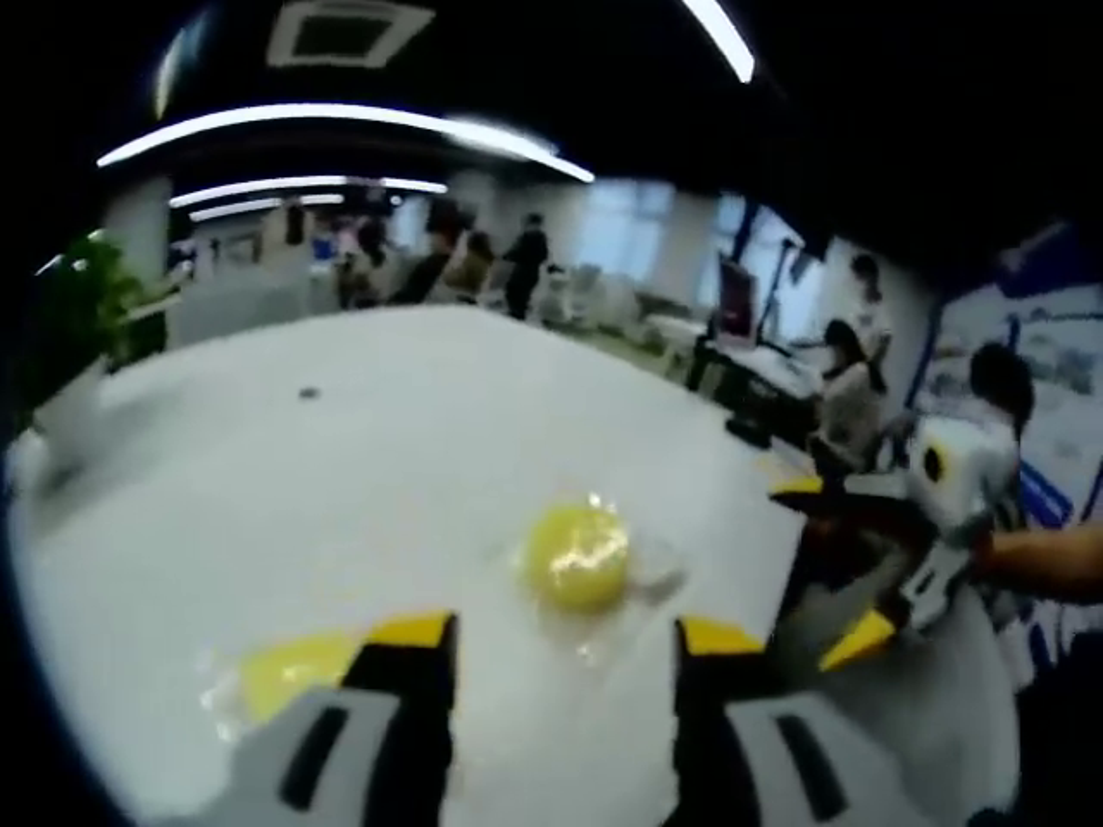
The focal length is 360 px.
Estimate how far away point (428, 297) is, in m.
1.926
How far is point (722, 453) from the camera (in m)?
0.528
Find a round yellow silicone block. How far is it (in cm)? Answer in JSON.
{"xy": [576, 555], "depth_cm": 23.3}
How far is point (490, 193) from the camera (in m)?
4.882
